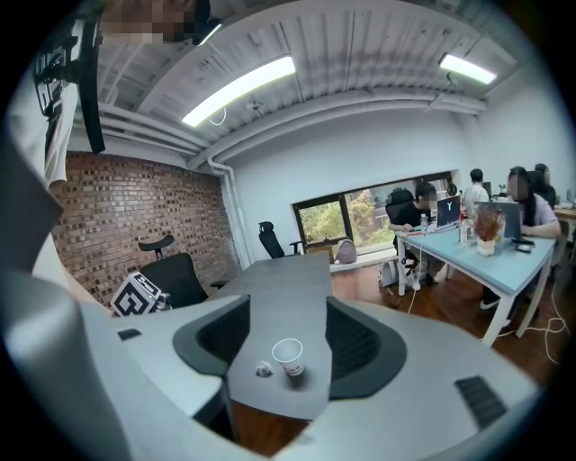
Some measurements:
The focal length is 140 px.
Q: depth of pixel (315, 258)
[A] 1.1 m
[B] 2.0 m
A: [A]
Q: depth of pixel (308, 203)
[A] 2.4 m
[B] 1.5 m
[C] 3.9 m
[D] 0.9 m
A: [A]
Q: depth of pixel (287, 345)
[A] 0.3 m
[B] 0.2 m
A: [A]
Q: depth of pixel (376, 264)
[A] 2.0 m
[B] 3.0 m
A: [A]
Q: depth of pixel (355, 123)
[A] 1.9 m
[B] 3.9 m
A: [A]
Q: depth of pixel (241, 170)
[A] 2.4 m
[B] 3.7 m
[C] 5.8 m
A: [A]
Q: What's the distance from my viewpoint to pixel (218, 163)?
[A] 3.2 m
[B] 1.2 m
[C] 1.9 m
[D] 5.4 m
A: [C]
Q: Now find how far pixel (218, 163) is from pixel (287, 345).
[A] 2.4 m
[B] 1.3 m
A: [A]
